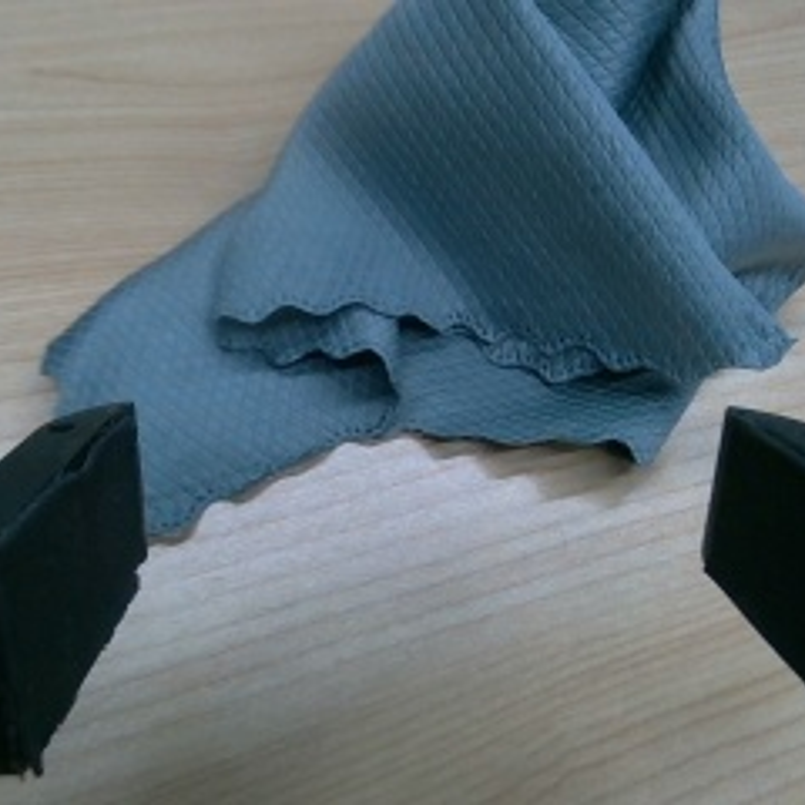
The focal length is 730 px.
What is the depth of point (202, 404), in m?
0.145
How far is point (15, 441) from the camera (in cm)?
14.0
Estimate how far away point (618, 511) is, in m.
0.146
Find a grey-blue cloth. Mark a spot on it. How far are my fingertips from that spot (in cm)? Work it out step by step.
Where the fingertips would meet: at (418, 444), depth: about 11.2 cm
Grey-blue cloth: at (528, 239), depth: about 14.8 cm
Forward = object depth - fingertip depth = 14.8 - 11.2 = 3.6 cm
Right of the fingertips: about 2.6 cm
Down from the fingertips: about -4.0 cm
Total distance = sqrt(forward^2 + right^2 + down^2) = sqrt(3.6^2 + 2.6^2 + (-4.0)^2) = 6.0 cm
